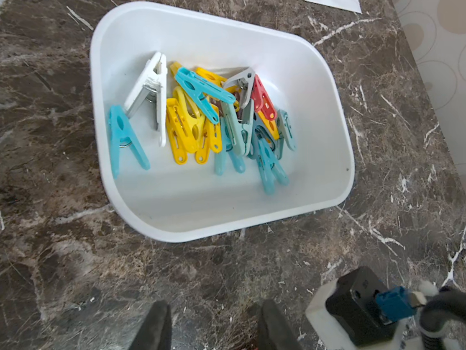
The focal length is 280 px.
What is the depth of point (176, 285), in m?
0.23
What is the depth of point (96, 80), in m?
0.17
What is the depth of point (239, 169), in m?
0.28
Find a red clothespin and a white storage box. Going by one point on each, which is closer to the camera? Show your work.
Red clothespin: at (263, 104), depth: about 31.1 cm
White storage box: at (177, 202), depth: about 24.8 cm
Comparison: 24.8 < 31.1
Answer: white storage box
